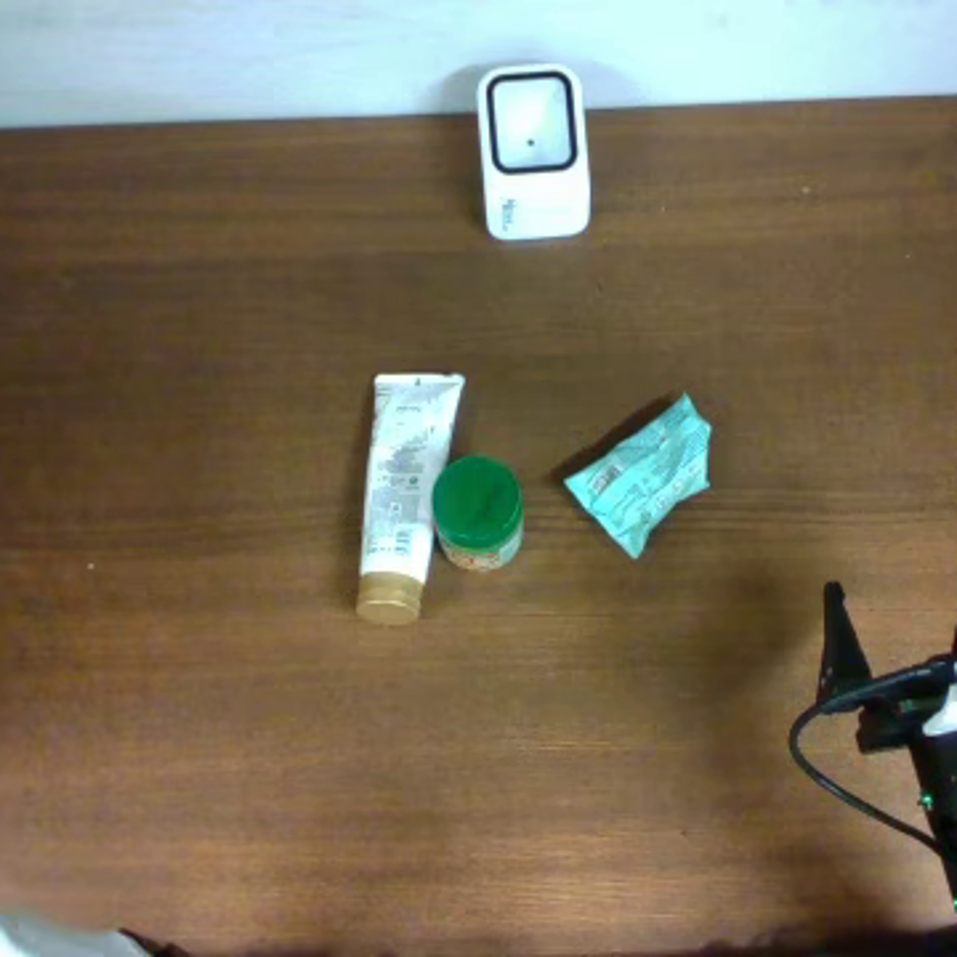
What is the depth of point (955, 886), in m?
0.676
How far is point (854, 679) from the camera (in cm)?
70.4
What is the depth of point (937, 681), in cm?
70.1
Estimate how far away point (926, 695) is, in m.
0.698
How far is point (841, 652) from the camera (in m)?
0.718
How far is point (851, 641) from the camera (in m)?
0.724
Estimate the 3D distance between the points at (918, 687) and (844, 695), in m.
0.043
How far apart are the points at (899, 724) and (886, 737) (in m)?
0.028
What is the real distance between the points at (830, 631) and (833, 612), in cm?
1.6
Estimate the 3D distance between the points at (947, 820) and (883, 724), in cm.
6.6
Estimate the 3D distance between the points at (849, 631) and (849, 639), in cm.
0.6
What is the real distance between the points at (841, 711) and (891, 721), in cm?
4.3
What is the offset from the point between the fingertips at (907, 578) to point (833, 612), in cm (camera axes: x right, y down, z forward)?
-5.1, 2.0, -1.7
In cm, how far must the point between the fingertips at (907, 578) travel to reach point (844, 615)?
5.9
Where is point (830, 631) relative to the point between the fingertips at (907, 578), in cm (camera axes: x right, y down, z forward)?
-5.1, 3.3, -0.7
